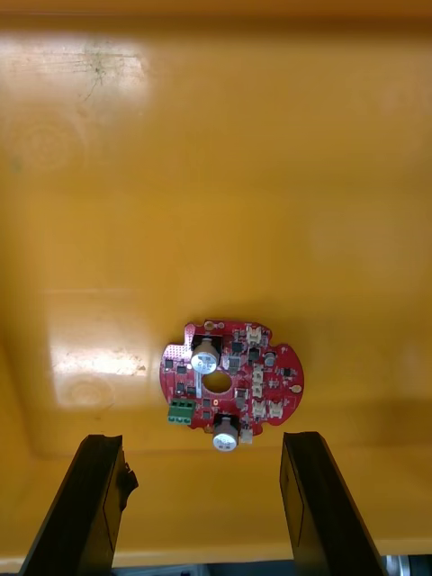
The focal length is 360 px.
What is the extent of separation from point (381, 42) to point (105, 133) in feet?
0.44

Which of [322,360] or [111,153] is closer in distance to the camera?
[111,153]

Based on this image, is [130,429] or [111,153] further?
[130,429]

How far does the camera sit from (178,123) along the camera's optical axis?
0.17m

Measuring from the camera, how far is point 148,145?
0.17 metres

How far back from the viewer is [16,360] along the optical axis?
0.22 metres

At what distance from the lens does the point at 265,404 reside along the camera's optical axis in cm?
22.8

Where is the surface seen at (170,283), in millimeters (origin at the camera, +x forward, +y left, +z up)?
(204, 21, -2)

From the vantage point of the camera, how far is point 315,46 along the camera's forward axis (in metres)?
0.16

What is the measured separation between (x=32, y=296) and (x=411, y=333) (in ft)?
0.77

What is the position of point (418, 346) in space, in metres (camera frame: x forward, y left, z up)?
(0.229, -0.138, -0.044)

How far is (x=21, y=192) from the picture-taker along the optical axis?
0.590 feet

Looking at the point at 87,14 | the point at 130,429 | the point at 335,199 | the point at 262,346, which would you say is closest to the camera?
the point at 87,14

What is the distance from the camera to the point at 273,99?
16.6cm

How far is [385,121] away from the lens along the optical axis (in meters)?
0.17

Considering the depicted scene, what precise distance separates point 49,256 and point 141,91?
99mm

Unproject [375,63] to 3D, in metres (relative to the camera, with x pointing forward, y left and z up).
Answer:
(0.162, -0.078, 0.100)

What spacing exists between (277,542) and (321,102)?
244 mm

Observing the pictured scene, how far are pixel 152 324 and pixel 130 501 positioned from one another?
0.12 meters

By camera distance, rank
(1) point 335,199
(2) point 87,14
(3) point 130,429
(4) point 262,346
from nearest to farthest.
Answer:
1. (2) point 87,14
2. (1) point 335,199
3. (4) point 262,346
4. (3) point 130,429

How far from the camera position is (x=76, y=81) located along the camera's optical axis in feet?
0.53
